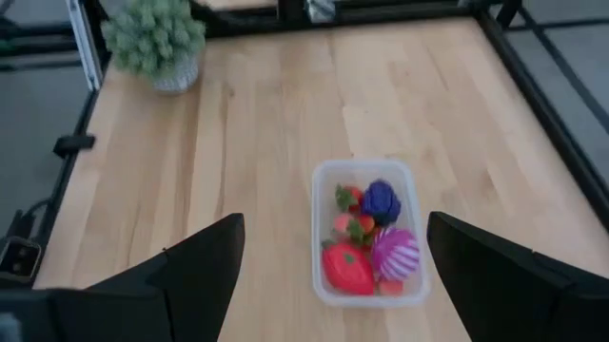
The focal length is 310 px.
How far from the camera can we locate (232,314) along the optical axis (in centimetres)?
35.3

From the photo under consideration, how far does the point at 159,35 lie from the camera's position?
1.432ft

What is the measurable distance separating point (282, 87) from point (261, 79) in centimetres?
4.4

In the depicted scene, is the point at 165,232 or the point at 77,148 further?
the point at 77,148

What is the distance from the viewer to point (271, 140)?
47.7 cm

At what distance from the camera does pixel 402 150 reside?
1.506ft

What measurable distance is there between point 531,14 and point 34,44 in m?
2.537

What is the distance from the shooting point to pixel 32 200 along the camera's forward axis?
435 millimetres

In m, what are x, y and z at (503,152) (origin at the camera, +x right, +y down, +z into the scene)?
(0.292, -0.031, 0.452)

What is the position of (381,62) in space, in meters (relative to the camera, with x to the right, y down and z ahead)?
(0.136, -0.203, 0.558)

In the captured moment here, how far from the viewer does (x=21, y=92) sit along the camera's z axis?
0.554 m

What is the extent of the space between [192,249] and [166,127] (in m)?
0.475

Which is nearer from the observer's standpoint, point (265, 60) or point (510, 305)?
point (510, 305)

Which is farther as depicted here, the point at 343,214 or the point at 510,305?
the point at 343,214

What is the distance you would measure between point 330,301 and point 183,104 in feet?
1.290

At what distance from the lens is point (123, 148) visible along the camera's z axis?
0.479 meters

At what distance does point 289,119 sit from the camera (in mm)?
497

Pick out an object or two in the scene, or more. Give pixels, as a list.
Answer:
- small clear plastic tub (362, 165)
